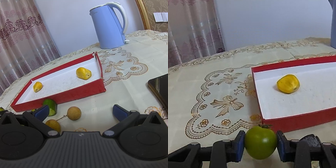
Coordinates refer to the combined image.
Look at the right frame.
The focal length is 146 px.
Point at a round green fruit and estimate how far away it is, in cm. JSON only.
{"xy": [261, 142], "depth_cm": 12.8}
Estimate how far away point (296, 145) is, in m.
0.100
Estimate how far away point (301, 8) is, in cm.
99.3
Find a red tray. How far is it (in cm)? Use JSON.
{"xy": [310, 119], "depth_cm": 20.1}
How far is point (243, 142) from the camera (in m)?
0.134
